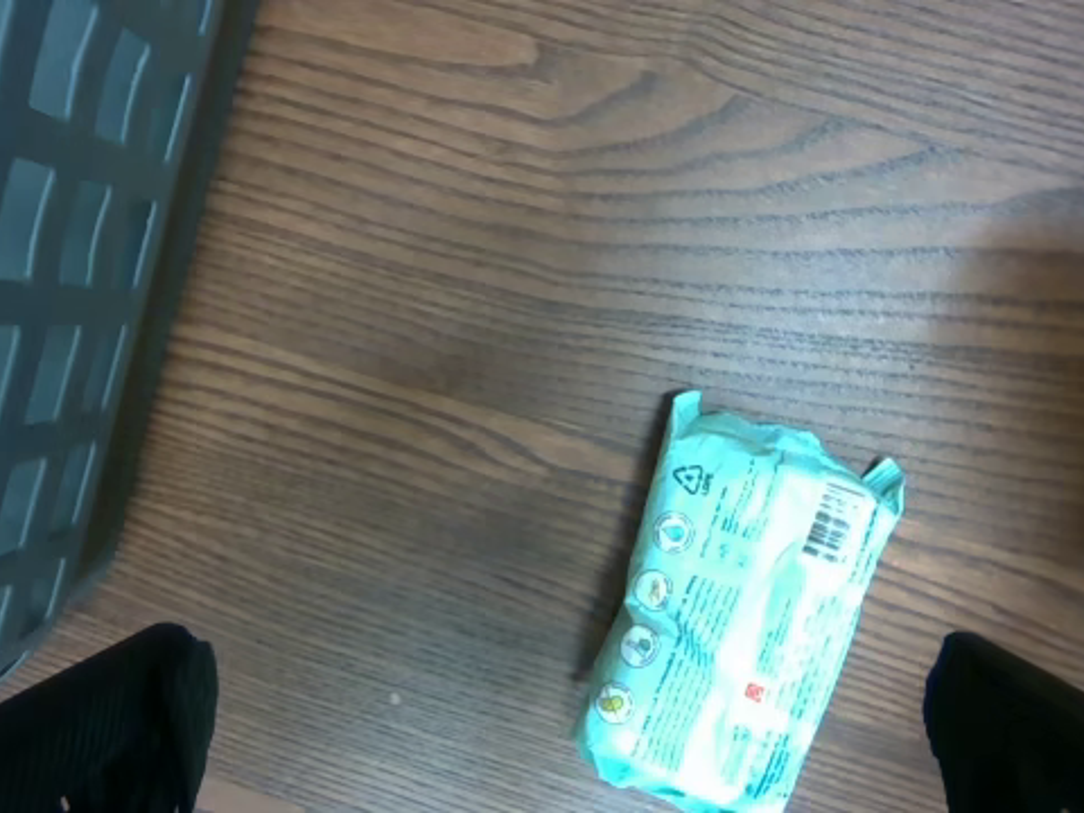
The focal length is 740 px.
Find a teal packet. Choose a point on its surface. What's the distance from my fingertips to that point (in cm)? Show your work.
Where the fingertips would meet: at (553, 668), depth ≈ 9.5 cm
Teal packet: at (766, 529), depth ≈ 22.5 cm
Ahead = object depth − fingertip depth = 22.5 − 9.5 = 13.0 cm
Right of the fingertips ≈ 6.4 cm
Down from the fingertips ≈ 0.3 cm
Straight-line distance = √(ahead² + right² + down²) = √(13.0² + 6.4² + 0.3²) = 14.5 cm
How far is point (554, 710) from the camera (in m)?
0.26
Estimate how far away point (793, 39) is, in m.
0.24
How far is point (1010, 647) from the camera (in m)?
0.25
